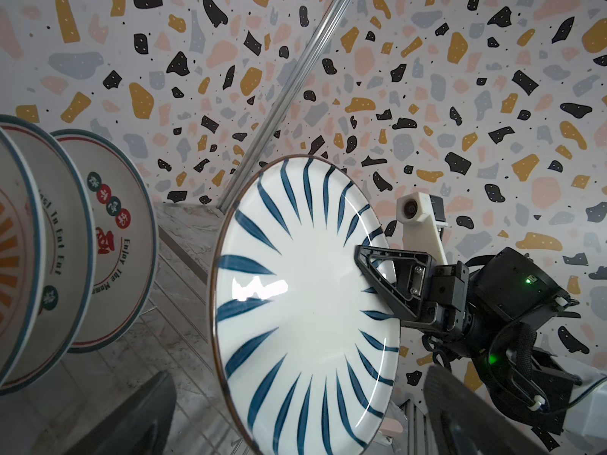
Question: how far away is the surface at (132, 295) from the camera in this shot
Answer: 22.7 centimetres

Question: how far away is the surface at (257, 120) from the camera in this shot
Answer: 72.1 centimetres

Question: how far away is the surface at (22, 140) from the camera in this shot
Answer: 19.0 centimetres

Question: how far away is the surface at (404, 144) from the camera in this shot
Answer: 66.0 centimetres

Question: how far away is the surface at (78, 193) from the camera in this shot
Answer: 17.5 centimetres

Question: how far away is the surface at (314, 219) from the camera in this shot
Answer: 20.5 centimetres

